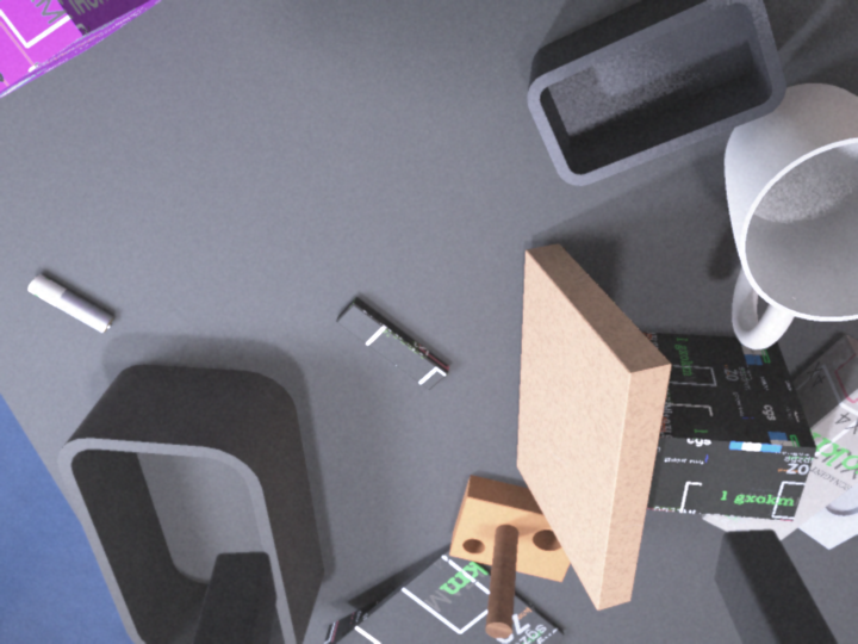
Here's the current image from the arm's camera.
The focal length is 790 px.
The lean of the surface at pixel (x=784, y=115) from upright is 5°.
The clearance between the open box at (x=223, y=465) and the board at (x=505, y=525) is 4 inches.
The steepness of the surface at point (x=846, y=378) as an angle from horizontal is 90°.
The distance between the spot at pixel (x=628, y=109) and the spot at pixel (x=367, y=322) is 6 inches.
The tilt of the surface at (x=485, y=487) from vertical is 0°.
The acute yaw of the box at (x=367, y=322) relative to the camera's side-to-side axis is 39°.
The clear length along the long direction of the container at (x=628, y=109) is 3 inches.
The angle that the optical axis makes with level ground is 55°.
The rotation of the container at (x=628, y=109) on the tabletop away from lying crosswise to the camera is 27°.
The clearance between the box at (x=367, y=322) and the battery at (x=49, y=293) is 5 inches.
